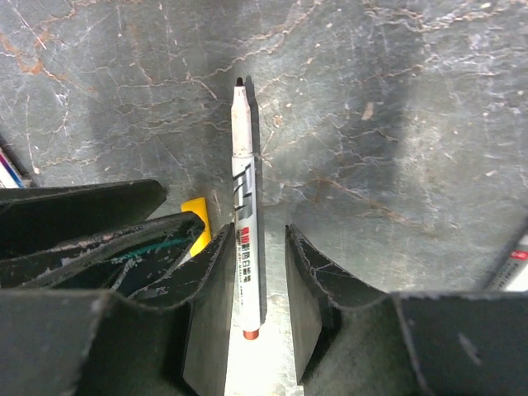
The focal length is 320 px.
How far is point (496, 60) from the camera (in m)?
0.106
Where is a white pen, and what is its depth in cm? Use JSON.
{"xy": [242, 162], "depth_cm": 13.7}
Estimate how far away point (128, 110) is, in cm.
15.8
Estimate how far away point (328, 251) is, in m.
0.149
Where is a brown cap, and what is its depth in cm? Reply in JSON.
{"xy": [250, 336], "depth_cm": 16.4}
